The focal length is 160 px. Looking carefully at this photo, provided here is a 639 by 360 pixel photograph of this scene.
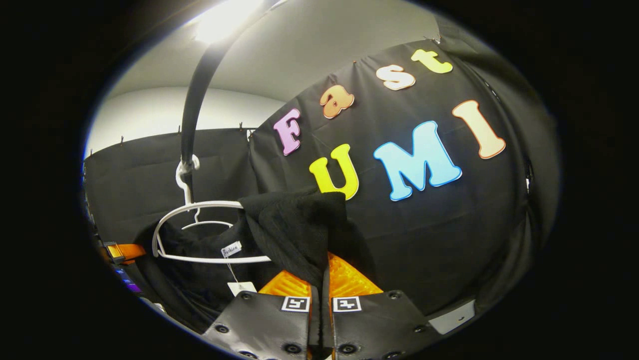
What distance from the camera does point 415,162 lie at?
2.002 feet

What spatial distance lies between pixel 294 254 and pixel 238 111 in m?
3.030

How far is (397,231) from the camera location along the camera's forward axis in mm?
648

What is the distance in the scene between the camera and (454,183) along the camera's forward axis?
48.9 centimetres

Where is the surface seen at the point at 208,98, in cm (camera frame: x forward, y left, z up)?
(190.1, 197.8, 170.6)

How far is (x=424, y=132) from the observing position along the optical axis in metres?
0.570

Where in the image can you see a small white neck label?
(231, 249)

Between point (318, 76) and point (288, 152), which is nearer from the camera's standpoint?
point (288, 152)

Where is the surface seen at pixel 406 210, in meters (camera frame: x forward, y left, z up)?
(0.632, -0.379, -0.134)

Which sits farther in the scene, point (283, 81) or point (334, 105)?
point (283, 81)

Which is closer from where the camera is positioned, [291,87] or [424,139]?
[424,139]

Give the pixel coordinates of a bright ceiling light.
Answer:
(222, 22)

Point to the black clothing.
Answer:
(294, 230)

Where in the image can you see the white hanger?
(213,259)

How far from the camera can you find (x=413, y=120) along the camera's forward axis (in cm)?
60.3

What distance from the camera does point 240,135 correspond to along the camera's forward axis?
130.4 cm

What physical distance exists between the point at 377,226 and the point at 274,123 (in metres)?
1.147

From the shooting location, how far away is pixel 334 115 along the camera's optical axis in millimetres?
906

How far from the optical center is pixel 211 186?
1061 mm

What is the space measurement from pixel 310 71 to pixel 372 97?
2142 mm

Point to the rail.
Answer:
[197,100]

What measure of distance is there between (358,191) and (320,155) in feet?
1.131

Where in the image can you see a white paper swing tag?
(241, 288)
